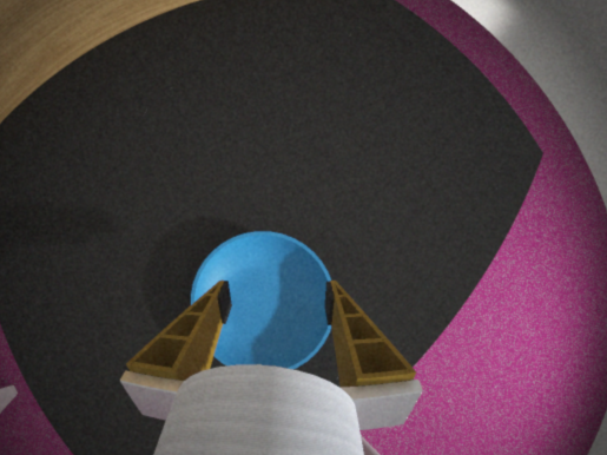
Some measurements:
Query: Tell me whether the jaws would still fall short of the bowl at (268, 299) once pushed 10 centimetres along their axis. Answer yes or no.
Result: no
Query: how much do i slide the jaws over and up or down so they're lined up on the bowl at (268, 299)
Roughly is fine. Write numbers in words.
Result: left: one centimetre and down: four centimetres
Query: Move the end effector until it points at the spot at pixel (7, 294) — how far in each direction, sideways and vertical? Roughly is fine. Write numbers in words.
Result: left: thirty-two centimetres and down: three centimetres
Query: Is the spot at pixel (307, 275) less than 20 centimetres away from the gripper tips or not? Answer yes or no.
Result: yes
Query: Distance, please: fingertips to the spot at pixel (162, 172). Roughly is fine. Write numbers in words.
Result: eighteen centimetres
